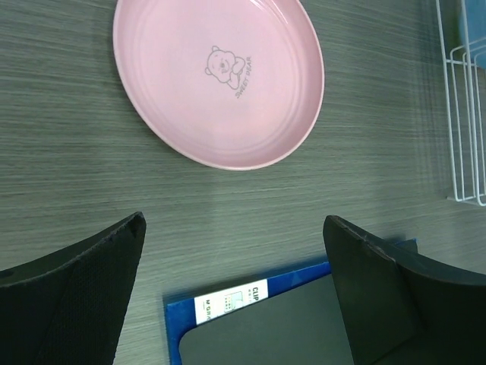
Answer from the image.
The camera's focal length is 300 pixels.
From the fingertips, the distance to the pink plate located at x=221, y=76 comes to 176 mm.
